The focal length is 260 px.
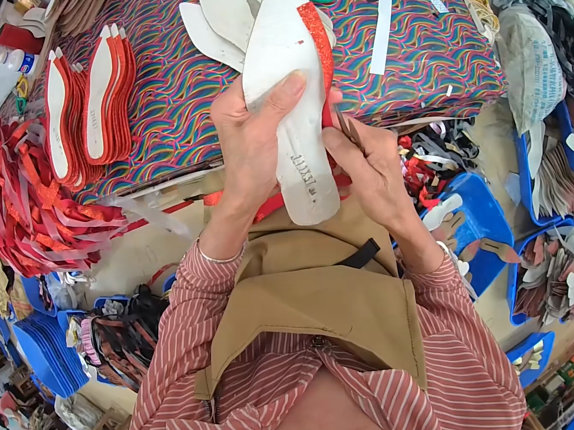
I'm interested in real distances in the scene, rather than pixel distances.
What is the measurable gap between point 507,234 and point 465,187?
33.3cm

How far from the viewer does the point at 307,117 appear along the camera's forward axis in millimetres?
221

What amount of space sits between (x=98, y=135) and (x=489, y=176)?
1.460 m

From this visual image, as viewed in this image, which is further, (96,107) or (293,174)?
(96,107)

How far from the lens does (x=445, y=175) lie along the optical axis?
916mm

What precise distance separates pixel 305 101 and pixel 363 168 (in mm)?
76

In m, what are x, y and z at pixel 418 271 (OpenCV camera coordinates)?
(0.171, 0.076, 0.307)

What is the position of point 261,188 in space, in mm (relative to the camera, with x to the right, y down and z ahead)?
(-21, -23, 220)

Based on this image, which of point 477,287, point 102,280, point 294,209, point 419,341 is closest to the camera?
point 419,341

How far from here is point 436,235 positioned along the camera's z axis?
961 mm

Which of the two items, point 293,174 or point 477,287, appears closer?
point 293,174

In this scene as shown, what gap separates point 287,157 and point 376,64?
255mm

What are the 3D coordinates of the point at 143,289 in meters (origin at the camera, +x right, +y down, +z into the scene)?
(-0.647, 0.347, 1.029)

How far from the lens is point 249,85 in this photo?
19.0 cm

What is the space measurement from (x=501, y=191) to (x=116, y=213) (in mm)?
1581

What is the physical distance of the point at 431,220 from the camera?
3.284 ft

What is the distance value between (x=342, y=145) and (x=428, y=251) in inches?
6.80

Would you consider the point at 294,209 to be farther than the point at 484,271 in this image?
No

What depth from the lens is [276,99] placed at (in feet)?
0.637

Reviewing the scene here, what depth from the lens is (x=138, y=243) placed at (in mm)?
1211

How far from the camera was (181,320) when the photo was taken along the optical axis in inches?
11.05

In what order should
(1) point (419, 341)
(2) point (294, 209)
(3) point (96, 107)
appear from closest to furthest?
(1) point (419, 341) → (2) point (294, 209) → (3) point (96, 107)

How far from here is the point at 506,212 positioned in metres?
1.019
